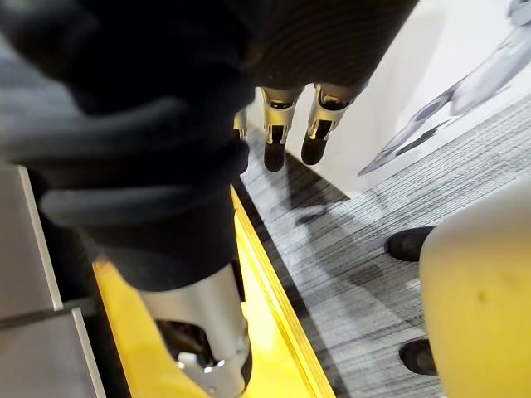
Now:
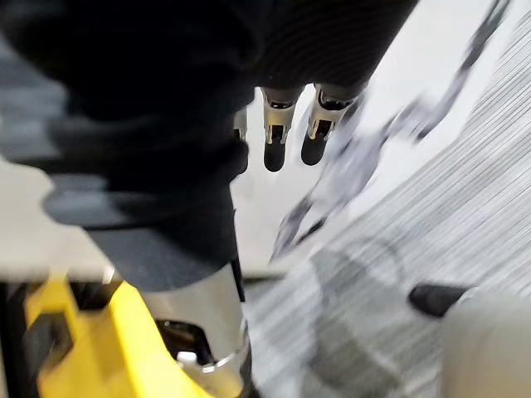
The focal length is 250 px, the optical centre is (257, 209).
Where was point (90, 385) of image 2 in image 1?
hidden
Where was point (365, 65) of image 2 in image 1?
on the gripper
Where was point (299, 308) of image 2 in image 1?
[347, 231]
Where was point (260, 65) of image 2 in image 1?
on the gripper
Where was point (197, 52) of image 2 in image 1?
on the gripper
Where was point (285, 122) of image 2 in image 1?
on the gripper
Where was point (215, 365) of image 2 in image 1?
on the gripper
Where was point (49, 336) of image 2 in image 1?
hidden
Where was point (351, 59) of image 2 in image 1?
on the gripper
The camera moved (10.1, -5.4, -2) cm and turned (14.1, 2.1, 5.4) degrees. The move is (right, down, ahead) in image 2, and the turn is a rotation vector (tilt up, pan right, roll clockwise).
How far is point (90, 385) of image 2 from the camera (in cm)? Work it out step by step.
Same point in image 1: hidden, so can't triangulate
Depth by eye ≈ 47.8 cm
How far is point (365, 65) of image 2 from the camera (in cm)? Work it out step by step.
Same point in image 1: it moves with the camera, so can't triangulate
Depth by eye ≈ 6.9 cm
